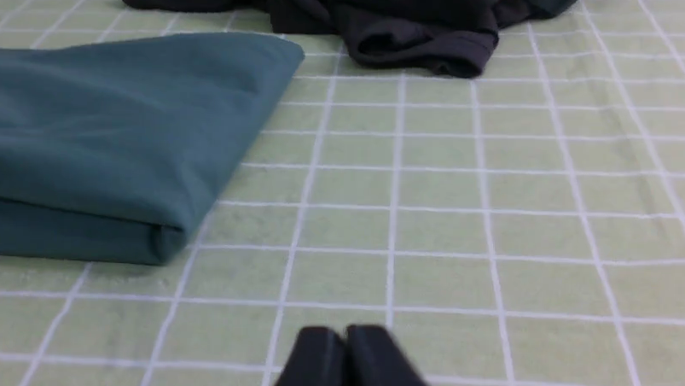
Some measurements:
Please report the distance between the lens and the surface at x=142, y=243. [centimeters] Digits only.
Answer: 37.5
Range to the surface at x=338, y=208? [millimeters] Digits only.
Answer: 422
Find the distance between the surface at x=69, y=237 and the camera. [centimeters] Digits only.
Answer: 37.6
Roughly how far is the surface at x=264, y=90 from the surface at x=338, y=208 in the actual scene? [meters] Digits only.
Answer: 0.119
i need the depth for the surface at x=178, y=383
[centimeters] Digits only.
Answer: 32.0
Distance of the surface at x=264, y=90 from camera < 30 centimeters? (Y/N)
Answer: N
